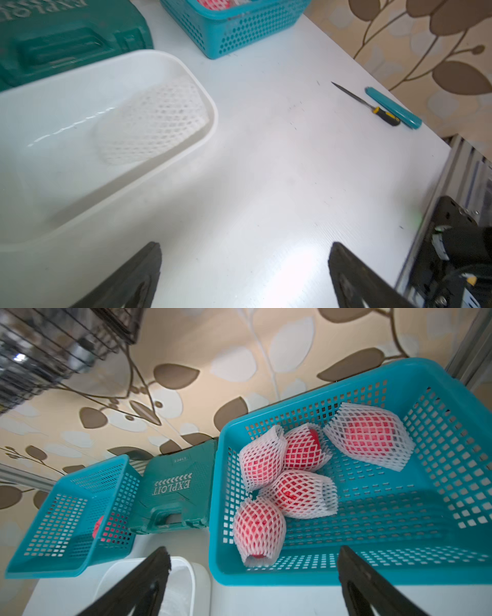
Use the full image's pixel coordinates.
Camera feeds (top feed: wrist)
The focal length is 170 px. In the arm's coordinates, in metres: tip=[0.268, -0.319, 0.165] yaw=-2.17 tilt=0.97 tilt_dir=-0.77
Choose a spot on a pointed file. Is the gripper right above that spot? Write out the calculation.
Pointed file: pixel (367, 105)
Going straight down, the gripper lands at: (218, 250)
Offset right in the picture ~ 0.328 m
Offset up in the picture ~ 0.279 m
Picture right, in the arm's axes = (cos(yaw), sin(yaw)) = (cos(-2.17), sin(-2.17)) = (-0.564, -0.826)
Picture up, in the arm's axes = (-sin(yaw), cos(yaw)) = (0.826, -0.564)
Move = offset right * picture right + offset up * picture up = 0.328 * (-0.564, -0.826) + 0.279 * (0.826, -0.564) = (0.045, -0.428) m
Goal = tip + move = (0.268, -0.319) + (0.045, -0.428) = (0.313, -0.747) m
Length of the move = sqrt(0.045**2 + (-0.428)**2) = 0.430 m
Lined up (within 0.02 m)? 0.430 >= 0.02, so no
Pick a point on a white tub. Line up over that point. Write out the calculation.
White tub: pixel (210, 101)
Going straight down, the gripper lands at: (218, 250)
Offset right in the picture ~ -0.028 m
Offset up in the picture ~ 0.166 m
Picture right, in the arm's axes = (cos(yaw), sin(yaw)) = (cos(-2.17), sin(-2.17)) = (-0.564, -0.826)
Picture up, in the arm's axes = (-sin(yaw), cos(yaw)) = (0.826, -0.564)
Move = offset right * picture right + offset up * picture up = -0.028 * (-0.564, -0.826) + 0.166 * (0.826, -0.564) = (0.153, -0.070) m
Goal = tip + move = (0.268, -0.319) + (0.153, -0.070) = (0.421, -0.389) m
Length of the move = sqrt(0.153**2 + (-0.070)**2) = 0.168 m
Lined up already (within 0.02 m)? 0.168 >= 0.02, so no
